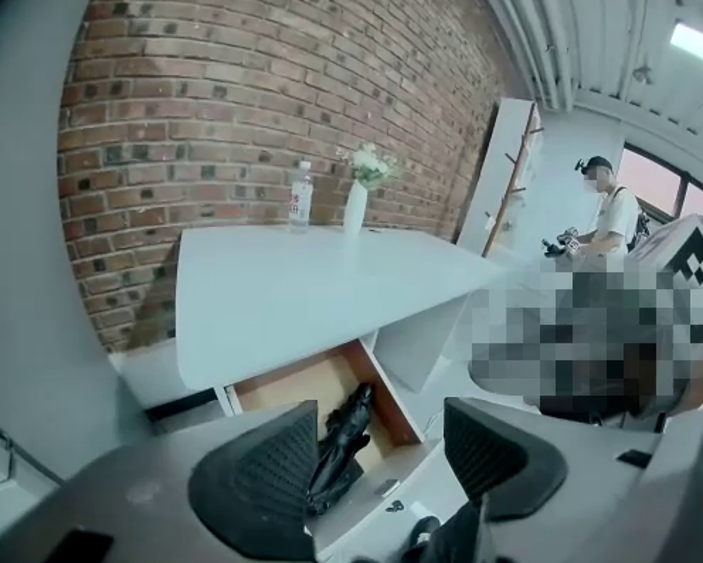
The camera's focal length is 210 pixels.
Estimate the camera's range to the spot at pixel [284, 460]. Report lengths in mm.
62
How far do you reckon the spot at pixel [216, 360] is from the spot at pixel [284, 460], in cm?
18.5
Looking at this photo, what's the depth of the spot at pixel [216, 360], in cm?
20.2
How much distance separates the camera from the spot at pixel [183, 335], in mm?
222
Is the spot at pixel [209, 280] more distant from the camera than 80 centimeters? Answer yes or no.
No.
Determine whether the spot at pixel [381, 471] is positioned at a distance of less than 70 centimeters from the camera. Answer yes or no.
Yes.
